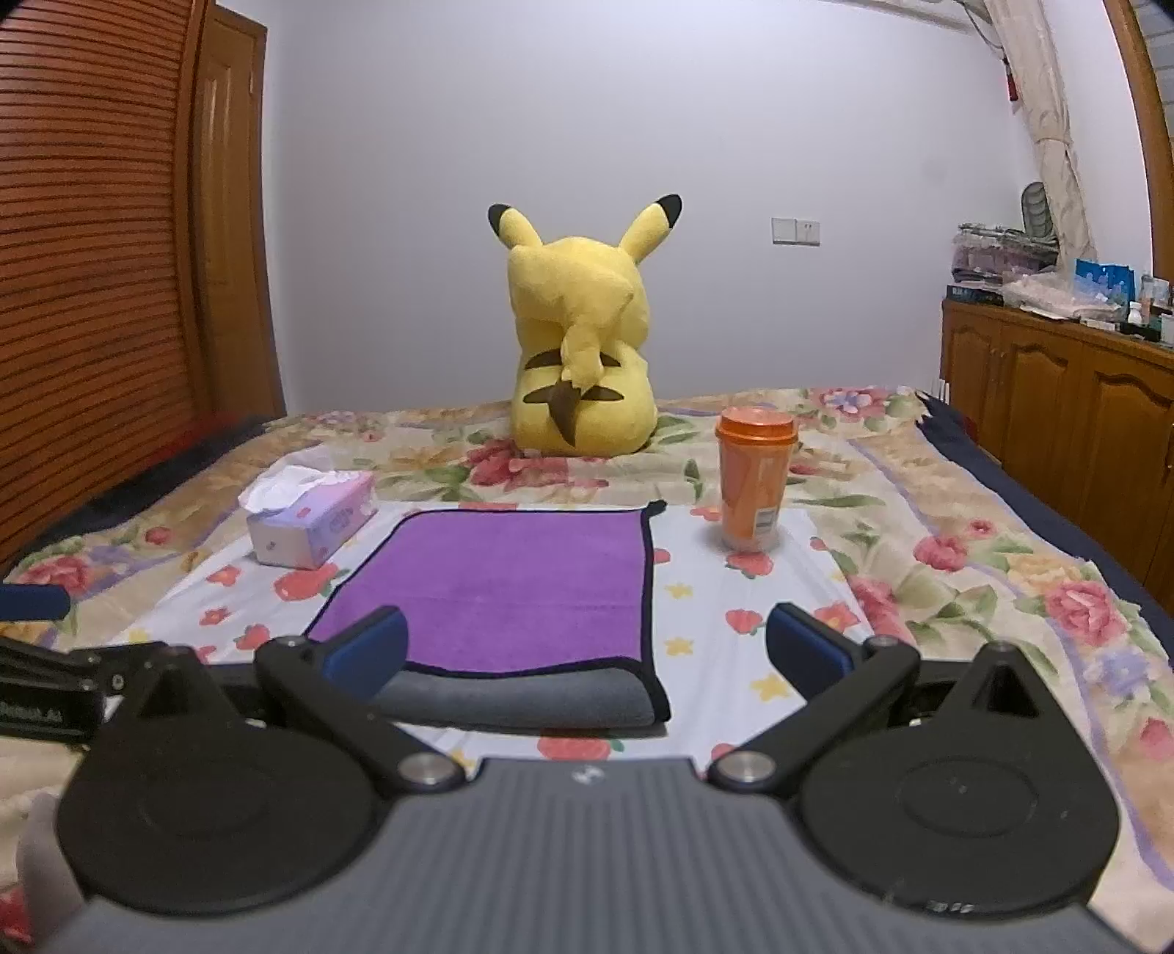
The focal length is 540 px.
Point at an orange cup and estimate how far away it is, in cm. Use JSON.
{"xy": [756, 439], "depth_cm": 48.6}
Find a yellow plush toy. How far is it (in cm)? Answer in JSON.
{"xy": [577, 293], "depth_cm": 76.7}
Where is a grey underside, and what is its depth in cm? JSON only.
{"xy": [593, 697], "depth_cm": 32.0}
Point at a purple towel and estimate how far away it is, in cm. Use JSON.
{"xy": [499, 594], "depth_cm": 47.6}
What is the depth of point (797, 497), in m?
0.684
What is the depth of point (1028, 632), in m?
0.375
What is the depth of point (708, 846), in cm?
4.3
